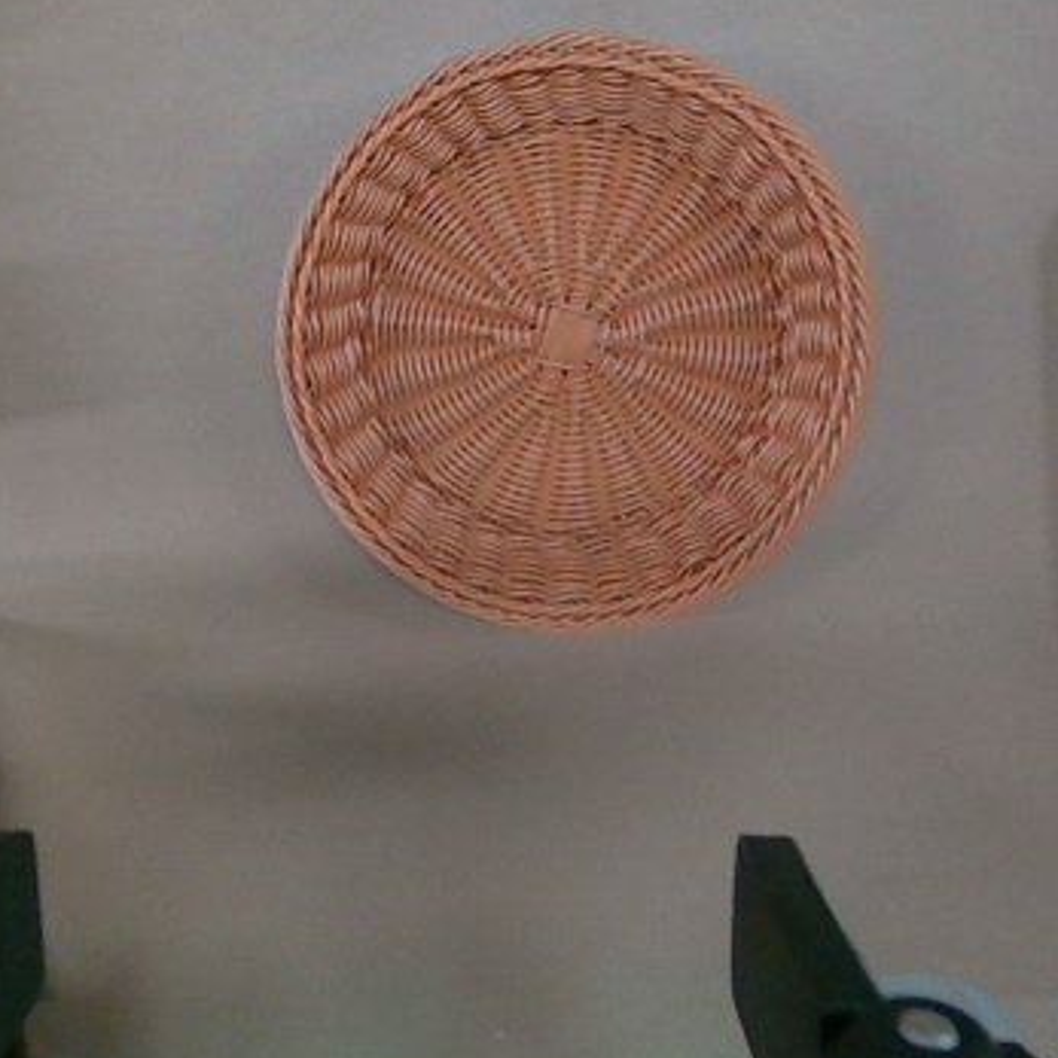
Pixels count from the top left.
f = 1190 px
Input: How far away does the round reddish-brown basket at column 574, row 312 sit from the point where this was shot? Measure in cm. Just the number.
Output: 62.2
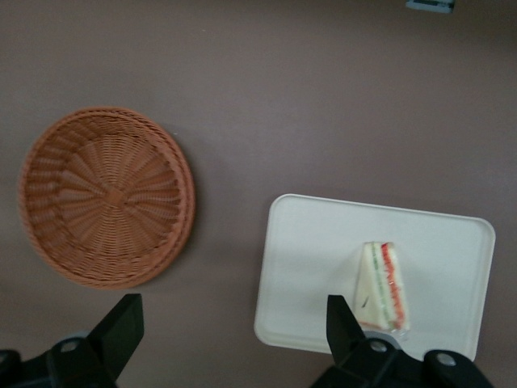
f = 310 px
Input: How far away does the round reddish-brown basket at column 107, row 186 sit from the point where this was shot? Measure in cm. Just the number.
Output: 53.8
